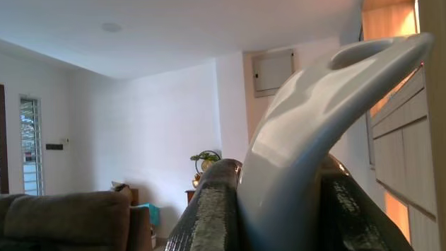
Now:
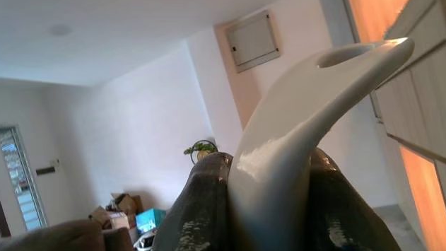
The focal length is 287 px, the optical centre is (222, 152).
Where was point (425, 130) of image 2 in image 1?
[405, 180]
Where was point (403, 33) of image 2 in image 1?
[400, 102]
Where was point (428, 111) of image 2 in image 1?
[409, 165]
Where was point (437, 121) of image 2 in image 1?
[414, 174]
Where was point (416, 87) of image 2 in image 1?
[404, 144]
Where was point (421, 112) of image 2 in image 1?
[404, 165]
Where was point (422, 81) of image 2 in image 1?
[408, 141]
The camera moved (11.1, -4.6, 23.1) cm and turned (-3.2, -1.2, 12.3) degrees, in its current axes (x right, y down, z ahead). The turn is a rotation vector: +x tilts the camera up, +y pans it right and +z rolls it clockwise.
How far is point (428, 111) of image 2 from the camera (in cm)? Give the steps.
Same point in image 1: (409, 165)
Lens distortion: small
Without the rotation = (409, 165) rotated by (3.2, 1.2, -12.3) degrees = (415, 108)
Parallax in x = 415 − 428 = -13 px
Pixels from centre = 415 − 222 = 193 px
Depth = (focal length × move right − pixels from centre × move ahead) ÷ parallax = (287 × 11.1 − 193 × 23.1) ÷ (-13) = (3185.7 − 4458.3) ÷ (-13) = -1272.6 ÷ (-13) = 97.9 cm
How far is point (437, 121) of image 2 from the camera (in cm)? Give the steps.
Same point in image 1: (414, 174)
Lens distortion: small
Without the rotation = (414, 174) rotated by (3.2, 1.2, -12.3) degrees = (422, 116)
Parallax in x = 422 − 437 = -15 px
Pixels from centre = 422 − 222 = 200 px
Depth = (focal length × move right − pixels from centre × move ahead) ÷ parallax = (287 × 11.1 − 200 × 23.1) ÷ (-15) = (3185.7 − 4620) ÷ (-15) = -1434.3 ÷ (-15) = 95.6 cm
